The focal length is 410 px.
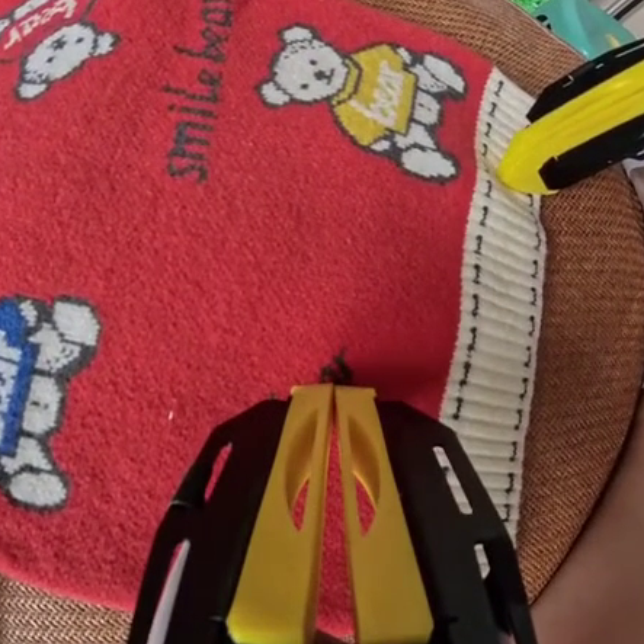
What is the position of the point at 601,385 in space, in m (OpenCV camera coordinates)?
(0.270, 0.053, 0.337)

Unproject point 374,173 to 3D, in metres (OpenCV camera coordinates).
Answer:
(0.041, -0.119, 0.318)

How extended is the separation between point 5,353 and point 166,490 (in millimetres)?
150

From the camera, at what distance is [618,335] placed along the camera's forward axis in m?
0.351

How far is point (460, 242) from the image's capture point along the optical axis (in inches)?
12.60

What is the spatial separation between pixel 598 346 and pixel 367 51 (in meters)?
0.352

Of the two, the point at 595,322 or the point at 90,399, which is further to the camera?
the point at 595,322

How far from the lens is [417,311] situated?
302mm

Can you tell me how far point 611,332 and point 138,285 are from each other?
1.379 feet

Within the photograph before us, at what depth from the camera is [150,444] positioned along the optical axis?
250mm

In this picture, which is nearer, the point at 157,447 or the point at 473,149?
the point at 157,447

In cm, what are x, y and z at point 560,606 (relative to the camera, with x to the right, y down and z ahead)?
(22.5, 25.6, 27.9)

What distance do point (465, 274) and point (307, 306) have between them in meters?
0.130

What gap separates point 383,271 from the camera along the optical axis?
303 millimetres

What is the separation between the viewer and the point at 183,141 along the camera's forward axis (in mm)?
296

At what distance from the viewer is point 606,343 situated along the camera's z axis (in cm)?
34.5

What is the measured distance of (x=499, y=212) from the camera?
1.088 feet

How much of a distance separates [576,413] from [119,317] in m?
0.386

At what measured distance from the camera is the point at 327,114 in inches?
12.67

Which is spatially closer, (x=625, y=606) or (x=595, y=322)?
(x=625, y=606)

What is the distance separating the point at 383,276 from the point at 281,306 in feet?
0.256
